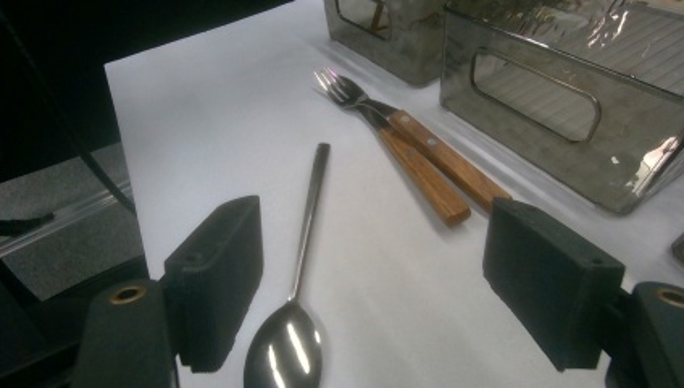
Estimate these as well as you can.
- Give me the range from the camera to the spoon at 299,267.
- 199 mm.
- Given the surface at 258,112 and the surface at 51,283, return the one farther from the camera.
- The surface at 51,283.
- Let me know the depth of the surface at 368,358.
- 166 mm.
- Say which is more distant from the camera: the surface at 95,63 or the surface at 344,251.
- The surface at 95,63.
